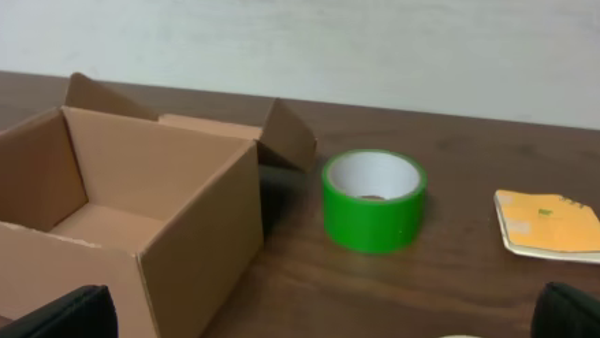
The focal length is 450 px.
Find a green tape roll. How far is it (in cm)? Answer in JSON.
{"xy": [373, 178], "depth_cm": 42.0}
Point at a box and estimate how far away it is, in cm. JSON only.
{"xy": [103, 196], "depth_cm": 41.2}
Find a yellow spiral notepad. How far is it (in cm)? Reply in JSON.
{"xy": [552, 230], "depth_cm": 36.1}
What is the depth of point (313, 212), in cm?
41.0
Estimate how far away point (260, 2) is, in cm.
59.8
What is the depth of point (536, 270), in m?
0.345
